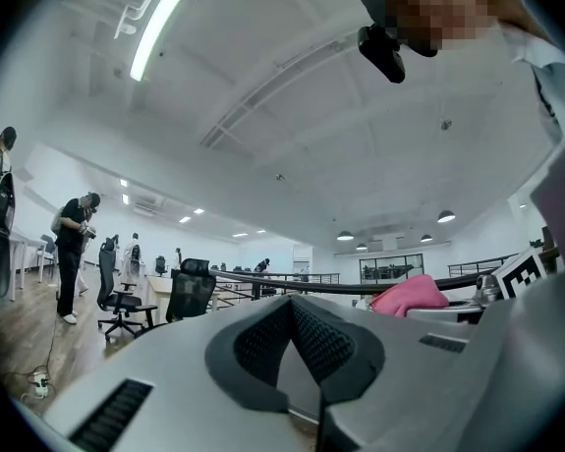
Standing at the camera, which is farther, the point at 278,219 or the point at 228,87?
the point at 278,219

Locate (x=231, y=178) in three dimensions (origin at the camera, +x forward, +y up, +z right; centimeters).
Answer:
(308.2, 104.2, -112.8)

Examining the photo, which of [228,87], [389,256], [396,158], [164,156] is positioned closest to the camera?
[228,87]

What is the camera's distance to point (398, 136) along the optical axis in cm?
217.7

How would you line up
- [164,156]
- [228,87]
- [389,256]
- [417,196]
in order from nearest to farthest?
[228,87], [164,156], [417,196], [389,256]

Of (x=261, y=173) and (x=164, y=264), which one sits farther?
(x=164, y=264)

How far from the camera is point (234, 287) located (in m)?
3.473

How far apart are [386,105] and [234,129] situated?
2.721 m

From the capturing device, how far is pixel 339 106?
1898mm

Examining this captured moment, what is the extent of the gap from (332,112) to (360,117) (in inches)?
19.49

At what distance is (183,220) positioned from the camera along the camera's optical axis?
545.9cm

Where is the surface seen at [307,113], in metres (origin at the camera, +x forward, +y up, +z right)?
(2.108, 1.906, 0.400)

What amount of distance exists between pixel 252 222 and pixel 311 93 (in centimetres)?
285.7

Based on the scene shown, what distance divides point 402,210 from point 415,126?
144.77 inches

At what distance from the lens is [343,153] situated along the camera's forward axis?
2938 millimetres

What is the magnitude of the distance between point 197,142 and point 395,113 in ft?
12.187

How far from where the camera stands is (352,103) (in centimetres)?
180.6

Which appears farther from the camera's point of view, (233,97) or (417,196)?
(417,196)

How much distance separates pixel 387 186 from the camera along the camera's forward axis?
3.696m

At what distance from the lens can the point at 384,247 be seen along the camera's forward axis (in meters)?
5.407

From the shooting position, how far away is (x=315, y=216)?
5.551m

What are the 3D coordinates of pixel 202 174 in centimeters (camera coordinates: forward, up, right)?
(261.5, 99.5, -155.8)

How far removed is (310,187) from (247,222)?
86.84 inches
